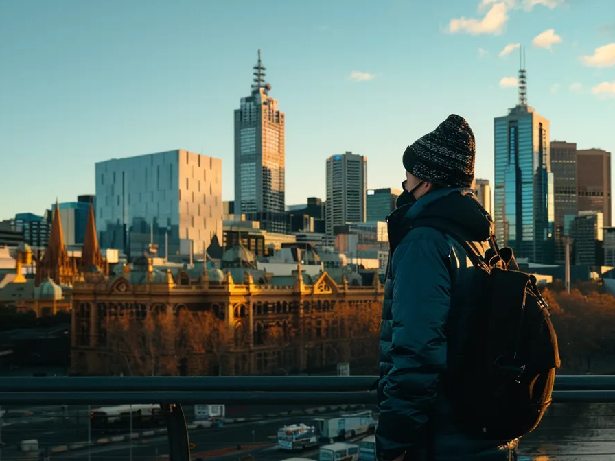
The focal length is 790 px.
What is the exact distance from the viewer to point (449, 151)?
269 centimetres

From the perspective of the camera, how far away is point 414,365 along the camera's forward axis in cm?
231

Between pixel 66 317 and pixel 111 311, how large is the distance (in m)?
16.7

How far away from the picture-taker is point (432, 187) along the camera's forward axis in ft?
8.97

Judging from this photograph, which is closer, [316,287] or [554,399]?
[554,399]

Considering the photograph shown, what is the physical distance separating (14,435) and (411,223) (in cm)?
290

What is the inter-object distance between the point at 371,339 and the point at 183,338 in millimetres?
13899

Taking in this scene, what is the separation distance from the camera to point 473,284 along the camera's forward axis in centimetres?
242

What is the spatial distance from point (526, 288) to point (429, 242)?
0.33 m

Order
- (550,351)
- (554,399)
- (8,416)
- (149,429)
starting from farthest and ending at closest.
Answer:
1. (149,429)
2. (8,416)
3. (554,399)
4. (550,351)

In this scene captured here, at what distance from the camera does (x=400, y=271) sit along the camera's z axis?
2.41 m

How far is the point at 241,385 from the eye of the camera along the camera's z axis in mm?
3214

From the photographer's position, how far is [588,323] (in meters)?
65.0

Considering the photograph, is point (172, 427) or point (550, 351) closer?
point (550, 351)

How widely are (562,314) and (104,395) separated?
66071mm

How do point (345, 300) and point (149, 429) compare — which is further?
point (345, 300)

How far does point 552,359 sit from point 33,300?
277 feet

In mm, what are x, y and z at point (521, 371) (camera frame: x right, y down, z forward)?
(667, 441, 2398)

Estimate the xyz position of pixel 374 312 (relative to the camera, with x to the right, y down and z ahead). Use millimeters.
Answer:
(5504, 6712, 64502)

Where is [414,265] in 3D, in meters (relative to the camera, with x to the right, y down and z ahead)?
(0.32, 0.11, 2.37)

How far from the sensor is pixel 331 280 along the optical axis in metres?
67.8

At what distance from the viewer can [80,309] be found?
63.9m

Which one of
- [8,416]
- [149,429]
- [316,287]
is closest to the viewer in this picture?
[8,416]
